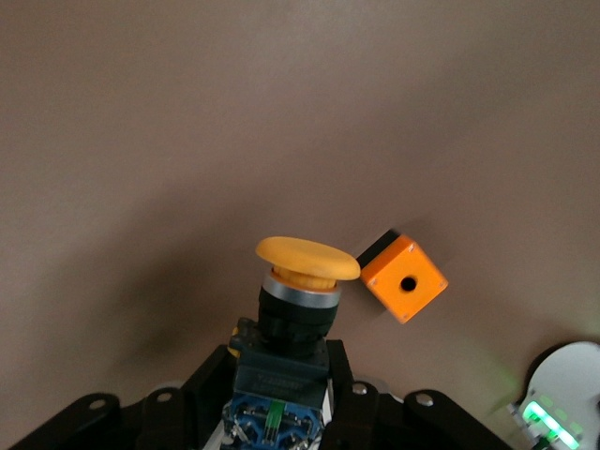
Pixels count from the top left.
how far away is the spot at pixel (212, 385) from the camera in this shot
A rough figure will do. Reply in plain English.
Along the camera's viewing axis, the spot at pixel (212, 385) is 13 centimeters out.

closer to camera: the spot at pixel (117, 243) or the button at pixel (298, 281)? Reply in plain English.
Out of the spot at pixel (117, 243) and the button at pixel (298, 281), closest to the camera is the button at pixel (298, 281).

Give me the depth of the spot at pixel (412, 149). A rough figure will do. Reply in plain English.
In camera coordinates, the spot at pixel (412, 149) has a depth of 45 centimeters.

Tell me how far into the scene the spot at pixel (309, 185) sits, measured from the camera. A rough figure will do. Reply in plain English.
The estimated depth of the spot at pixel (309, 185) from the camera is 44 centimeters.

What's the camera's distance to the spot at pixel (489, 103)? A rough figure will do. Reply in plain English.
The distance between the lens and the spot at pixel (489, 103) is 45 centimeters.

